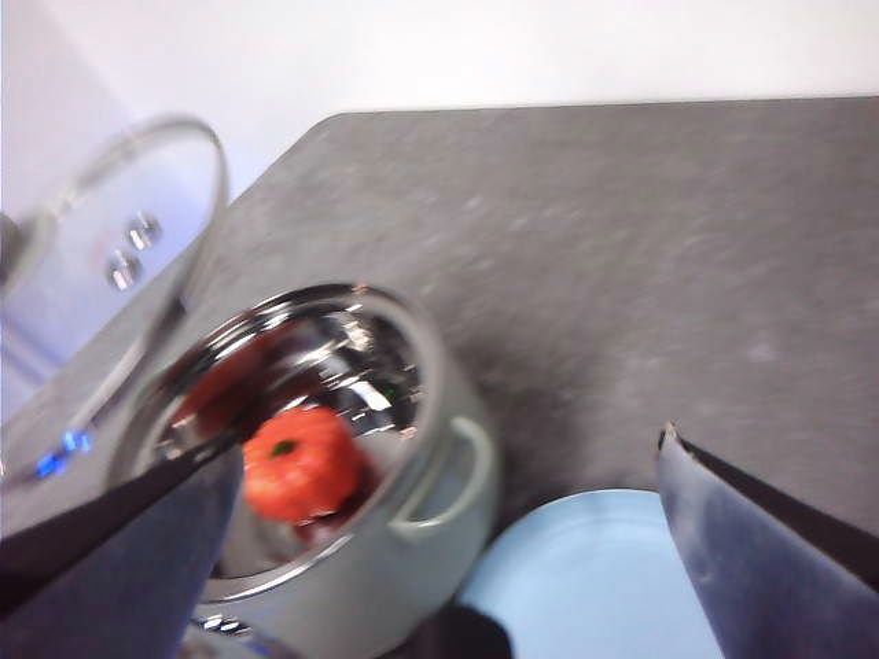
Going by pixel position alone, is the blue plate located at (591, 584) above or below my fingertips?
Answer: Below
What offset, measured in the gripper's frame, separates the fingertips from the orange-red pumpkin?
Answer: Left 10 centimeters, then down 15 centimeters, then forward 22 centimeters
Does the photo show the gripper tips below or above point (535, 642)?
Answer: Above
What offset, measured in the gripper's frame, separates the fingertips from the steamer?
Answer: Left 1 centimeter, then down 18 centimeters, then forward 17 centimeters
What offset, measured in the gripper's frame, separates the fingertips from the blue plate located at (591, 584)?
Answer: Right 9 centimeters, then down 22 centimeters, then forward 19 centimeters
